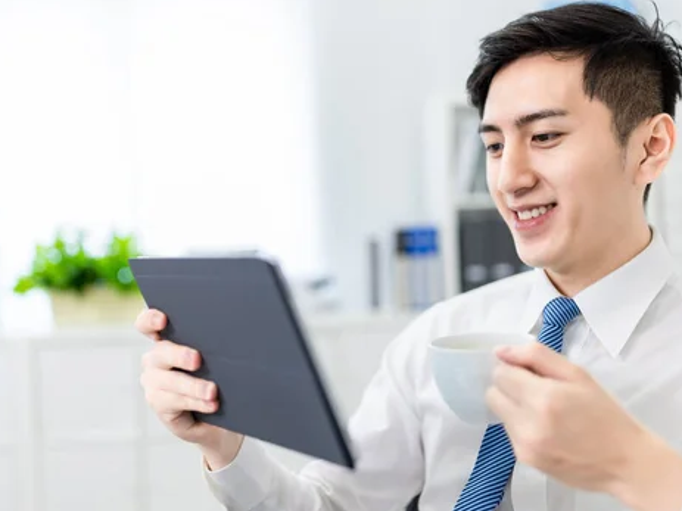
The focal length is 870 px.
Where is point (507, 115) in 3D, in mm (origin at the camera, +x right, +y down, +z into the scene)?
(223, -188, 1170)

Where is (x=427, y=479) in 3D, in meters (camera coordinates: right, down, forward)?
(0.13, 0.33, 1.30)

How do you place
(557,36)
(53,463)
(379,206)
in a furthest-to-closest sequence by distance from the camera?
(379,206) > (53,463) > (557,36)

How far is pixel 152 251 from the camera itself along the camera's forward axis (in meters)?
3.10

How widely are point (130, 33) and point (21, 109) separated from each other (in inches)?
18.3

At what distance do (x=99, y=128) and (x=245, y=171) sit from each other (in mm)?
531

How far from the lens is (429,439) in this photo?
1.31 metres

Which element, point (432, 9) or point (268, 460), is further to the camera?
point (432, 9)

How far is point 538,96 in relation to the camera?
116 centimetres

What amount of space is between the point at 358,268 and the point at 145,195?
0.80 metres

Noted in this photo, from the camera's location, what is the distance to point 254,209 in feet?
10.3

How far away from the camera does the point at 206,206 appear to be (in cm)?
311

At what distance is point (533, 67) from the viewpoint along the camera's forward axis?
46.2 inches

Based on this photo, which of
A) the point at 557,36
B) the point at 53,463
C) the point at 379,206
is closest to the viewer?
the point at 557,36

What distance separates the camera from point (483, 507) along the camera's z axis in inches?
44.0

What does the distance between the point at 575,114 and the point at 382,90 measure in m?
2.05

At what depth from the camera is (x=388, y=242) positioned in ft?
9.77

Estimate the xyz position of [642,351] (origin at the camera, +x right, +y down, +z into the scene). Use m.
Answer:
(0.40, 0.13, 1.17)

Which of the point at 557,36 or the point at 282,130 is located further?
the point at 282,130

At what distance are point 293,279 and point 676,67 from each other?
180cm

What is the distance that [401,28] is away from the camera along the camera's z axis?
10.4ft

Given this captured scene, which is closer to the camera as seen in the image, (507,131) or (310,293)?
(507,131)

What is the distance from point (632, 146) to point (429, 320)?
414 mm
